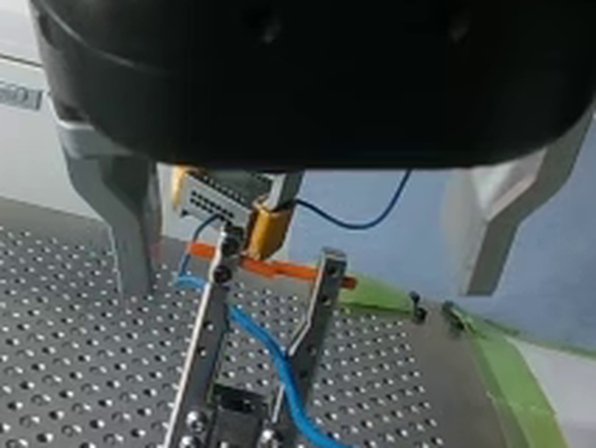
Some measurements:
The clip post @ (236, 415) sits 21 cm from the camera.
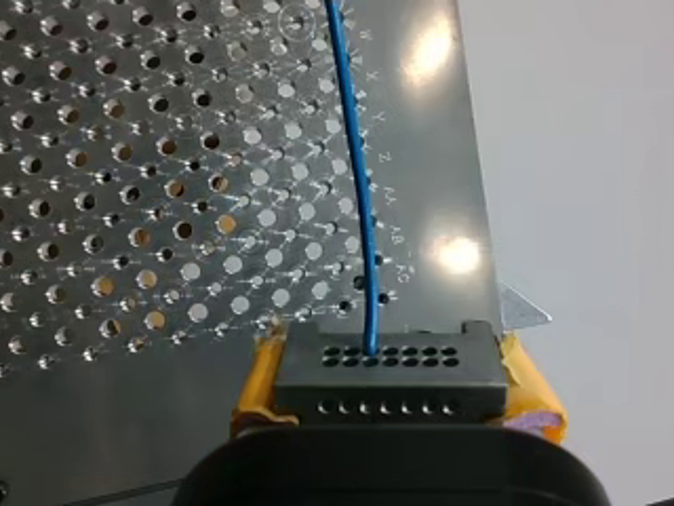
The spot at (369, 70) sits 32 cm from the camera.
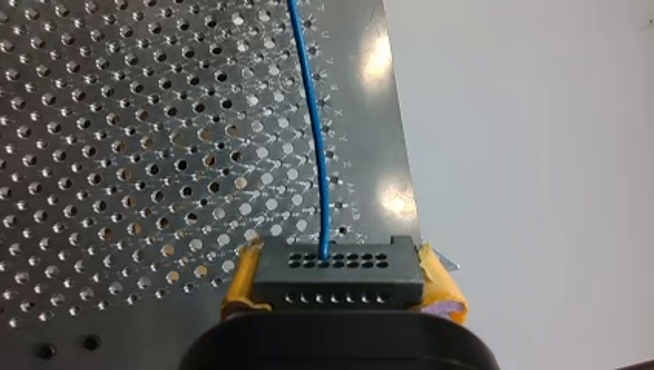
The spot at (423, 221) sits 39 cm from the camera.
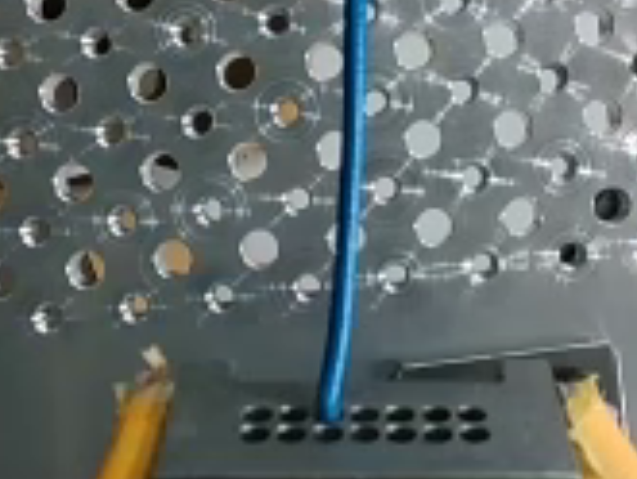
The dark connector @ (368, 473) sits 11 cm from the camera.
